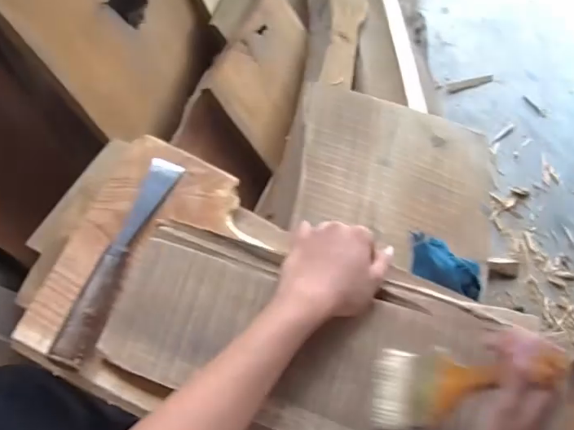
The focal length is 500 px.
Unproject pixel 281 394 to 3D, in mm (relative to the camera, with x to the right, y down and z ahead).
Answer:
(-1, 163, 441)

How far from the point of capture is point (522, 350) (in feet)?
1.182

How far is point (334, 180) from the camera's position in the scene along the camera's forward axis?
2.672 ft

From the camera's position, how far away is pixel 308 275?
459mm

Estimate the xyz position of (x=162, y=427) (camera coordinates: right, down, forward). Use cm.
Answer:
(-9.0, 16.0, 34.8)

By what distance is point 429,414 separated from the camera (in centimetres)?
42.3

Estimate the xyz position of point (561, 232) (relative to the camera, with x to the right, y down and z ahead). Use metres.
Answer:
(0.756, 0.021, 1.227)

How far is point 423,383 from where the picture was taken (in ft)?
1.441

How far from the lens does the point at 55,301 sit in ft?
1.553

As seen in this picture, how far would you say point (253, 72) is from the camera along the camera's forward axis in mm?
933

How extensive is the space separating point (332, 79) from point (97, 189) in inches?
25.44

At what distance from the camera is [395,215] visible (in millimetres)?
787

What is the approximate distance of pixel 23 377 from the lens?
507 millimetres
